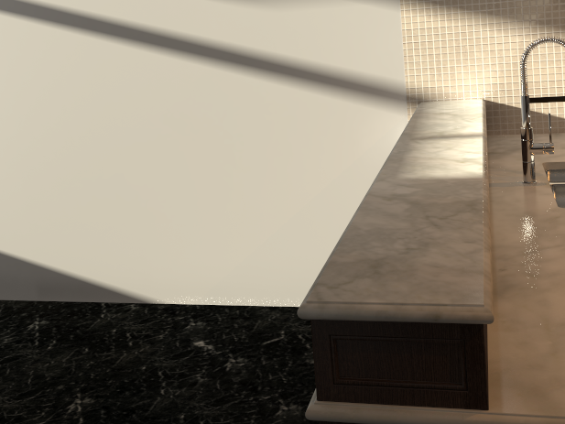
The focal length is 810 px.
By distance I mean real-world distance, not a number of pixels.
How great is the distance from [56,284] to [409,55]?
2.49m

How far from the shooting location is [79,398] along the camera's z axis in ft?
12.0

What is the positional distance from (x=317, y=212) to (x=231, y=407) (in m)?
1.27

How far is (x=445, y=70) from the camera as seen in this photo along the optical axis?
4052mm

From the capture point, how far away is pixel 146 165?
4.57 metres

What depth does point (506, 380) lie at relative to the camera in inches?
60.3

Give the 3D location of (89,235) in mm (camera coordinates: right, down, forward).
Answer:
(-1131, 139, 4768)

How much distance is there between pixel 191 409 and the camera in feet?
11.5

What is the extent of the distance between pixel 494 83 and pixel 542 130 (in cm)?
32

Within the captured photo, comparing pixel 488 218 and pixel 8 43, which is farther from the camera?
pixel 8 43

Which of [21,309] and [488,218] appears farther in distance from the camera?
[21,309]

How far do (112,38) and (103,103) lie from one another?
37 cm

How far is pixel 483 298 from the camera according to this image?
1.41 meters

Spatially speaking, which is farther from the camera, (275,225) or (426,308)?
(275,225)

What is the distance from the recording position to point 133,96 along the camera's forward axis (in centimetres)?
449

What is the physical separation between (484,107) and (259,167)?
126cm

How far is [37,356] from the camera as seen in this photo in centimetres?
414

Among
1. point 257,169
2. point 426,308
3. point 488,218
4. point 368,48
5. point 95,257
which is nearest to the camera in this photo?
point 426,308

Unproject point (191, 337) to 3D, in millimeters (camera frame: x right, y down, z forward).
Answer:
(-464, 630, 4249)

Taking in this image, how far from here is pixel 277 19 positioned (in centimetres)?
418

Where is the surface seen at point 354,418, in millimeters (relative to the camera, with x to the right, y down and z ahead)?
(123, 351, 1474)

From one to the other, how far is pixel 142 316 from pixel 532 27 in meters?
2.57

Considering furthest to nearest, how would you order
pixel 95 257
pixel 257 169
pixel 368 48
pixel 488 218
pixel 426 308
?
pixel 95 257 > pixel 257 169 > pixel 368 48 > pixel 488 218 > pixel 426 308
